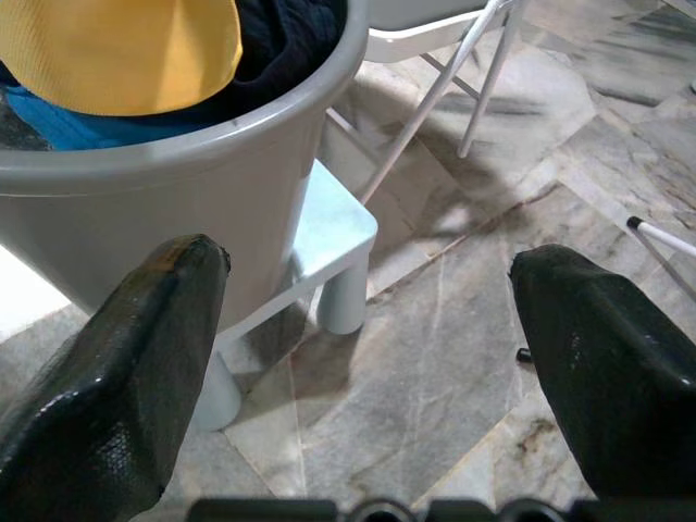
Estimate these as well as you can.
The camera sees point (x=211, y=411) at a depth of 0.648 meters.
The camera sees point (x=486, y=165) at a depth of 1.099 meters.
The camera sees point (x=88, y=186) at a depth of 0.184 meters.
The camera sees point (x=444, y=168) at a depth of 1.069 meters.
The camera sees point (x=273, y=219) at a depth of 0.320 meters.
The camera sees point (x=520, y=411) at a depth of 0.791 meters.
